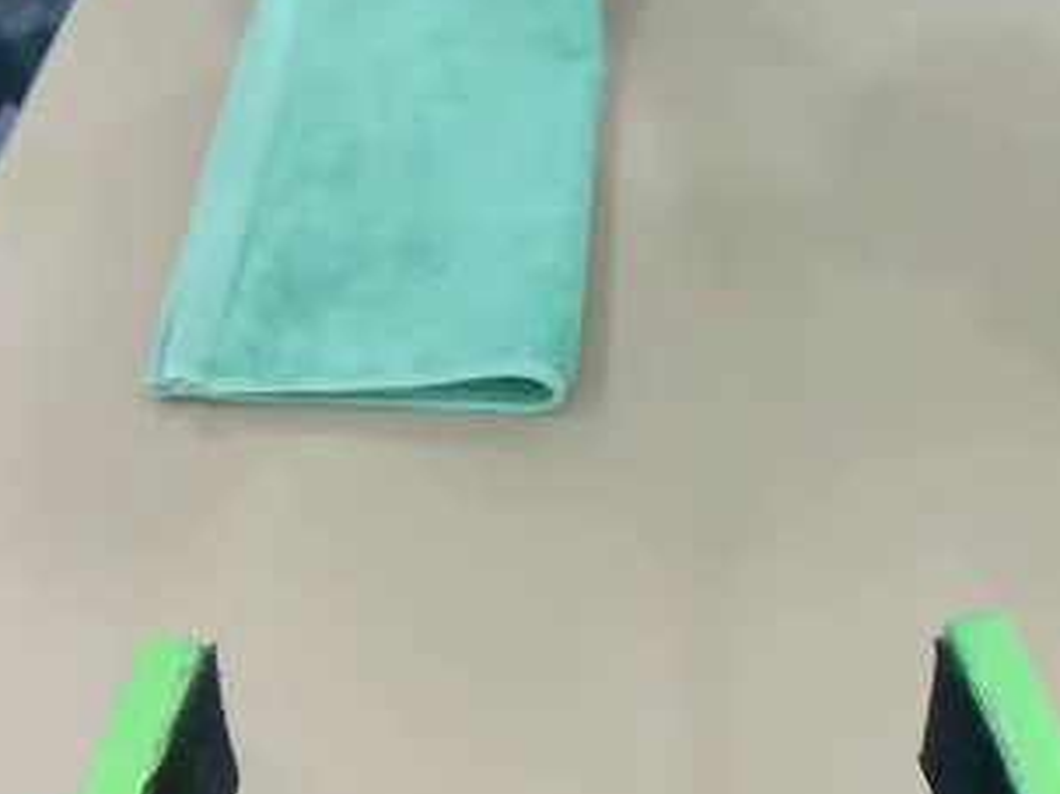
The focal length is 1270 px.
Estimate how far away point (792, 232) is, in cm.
52.8
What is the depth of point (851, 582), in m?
0.435
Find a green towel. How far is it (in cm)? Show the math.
Pixel: (404, 82)
Edge pixels: (232, 75), (599, 96)
Size in pixels = sqrt((599 - 232)^2 + (96 - 75)^2) = 368 px
Actual size ≈ 17.6 cm
Depth = focal length * actual size / size in pixels = 1270 * 17.6 / 368 = 60.7 cm
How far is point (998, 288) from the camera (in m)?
0.508
